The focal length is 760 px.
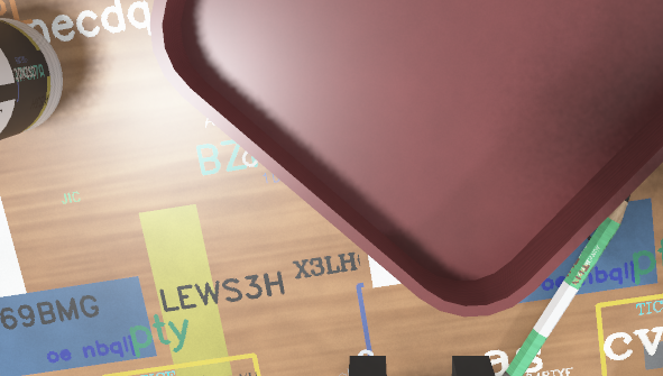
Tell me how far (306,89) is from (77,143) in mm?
118

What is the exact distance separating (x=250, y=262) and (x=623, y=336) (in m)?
0.20

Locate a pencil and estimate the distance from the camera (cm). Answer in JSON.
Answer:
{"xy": [561, 301], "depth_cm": 37.8}

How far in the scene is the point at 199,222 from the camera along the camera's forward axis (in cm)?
38.5

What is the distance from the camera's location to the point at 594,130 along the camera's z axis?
36.4 centimetres

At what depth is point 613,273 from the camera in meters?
0.38

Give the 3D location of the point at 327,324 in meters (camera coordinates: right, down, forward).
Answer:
(-0.002, 0.071, 0.394)

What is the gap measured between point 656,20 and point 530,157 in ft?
0.28

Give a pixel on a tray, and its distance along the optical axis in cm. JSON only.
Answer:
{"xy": [473, 72], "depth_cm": 36.0}

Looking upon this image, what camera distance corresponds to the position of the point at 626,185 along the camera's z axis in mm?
334

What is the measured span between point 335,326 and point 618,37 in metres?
0.20

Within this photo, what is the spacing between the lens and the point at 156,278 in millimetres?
392

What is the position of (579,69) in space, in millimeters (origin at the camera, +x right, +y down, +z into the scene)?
(118, -56, 358)

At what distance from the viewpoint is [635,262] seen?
0.38 m

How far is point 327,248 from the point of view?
38.5cm

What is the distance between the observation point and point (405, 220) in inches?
14.86
